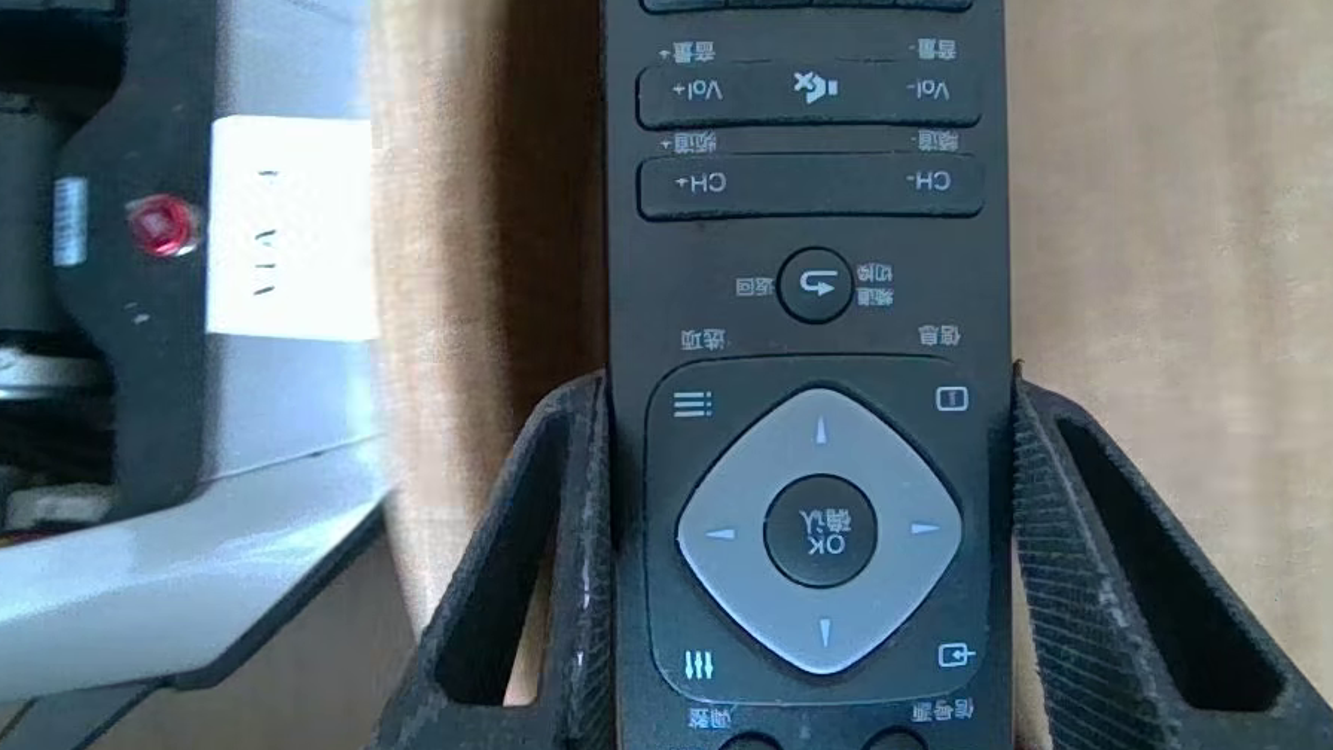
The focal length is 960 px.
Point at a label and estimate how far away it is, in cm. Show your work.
Pixel: (290, 182)
Edges: (292, 118), (292, 338)
Apparent size = 338 - 118 = 220 px
Physical size ≈ 10.6 cm
Distance = focal length * physical size / apparent size = 960 * 10.6 / 220 = 46.3 cm
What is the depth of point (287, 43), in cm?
45.4
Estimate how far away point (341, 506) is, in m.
0.482
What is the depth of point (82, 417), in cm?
59.3
